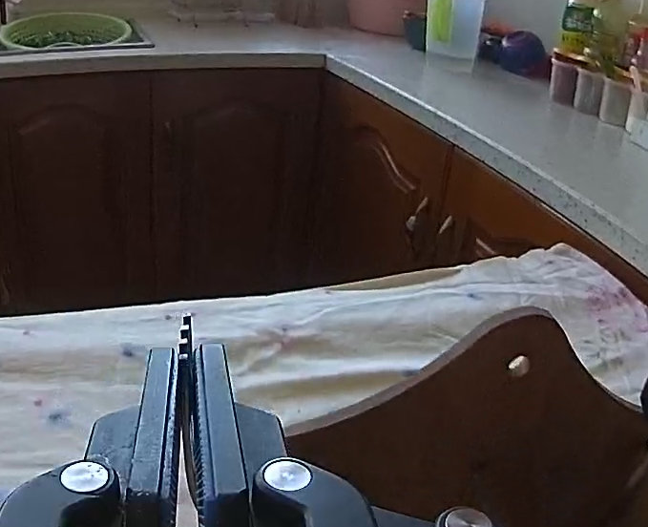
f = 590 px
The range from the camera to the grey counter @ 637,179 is 69.2 centimeters.
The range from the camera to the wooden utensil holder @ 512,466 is 16.7 centimeters.
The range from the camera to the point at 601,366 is 43.6 centimeters.
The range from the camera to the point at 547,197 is 65.2 centimeters.
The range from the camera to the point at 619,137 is 86.9 centimeters.
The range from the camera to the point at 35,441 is 30.2 centimeters.
